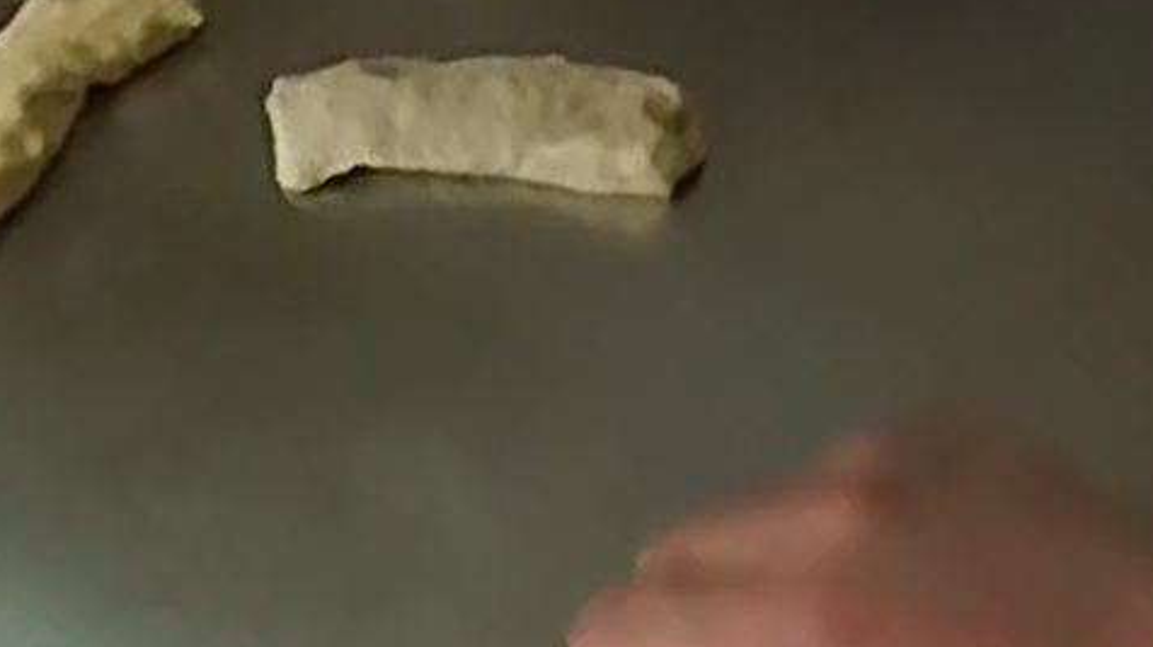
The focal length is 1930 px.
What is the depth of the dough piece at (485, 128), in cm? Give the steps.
Endpoints: (270, 123), (701, 131)
Physical size ~ 14.2 cm
Size in the image = sqrt((701 - 270)**2 + (131 - 123)**2) = 431 px
Depth = focal length * physical size / size in the image = 1930 * 14.2 / 431 = 63.6 cm
